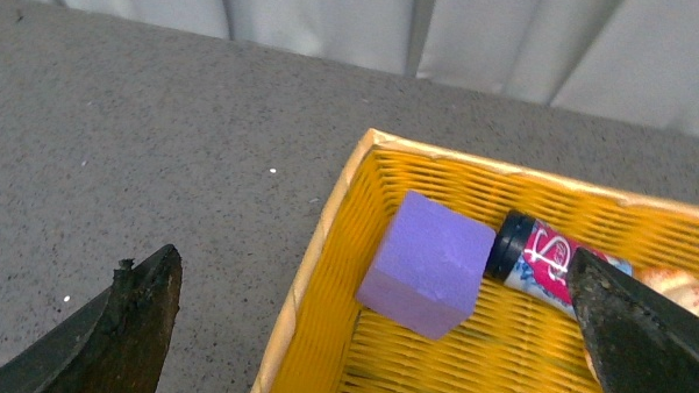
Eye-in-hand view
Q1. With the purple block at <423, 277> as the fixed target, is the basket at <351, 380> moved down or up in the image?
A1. up

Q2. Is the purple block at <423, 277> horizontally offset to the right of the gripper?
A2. yes

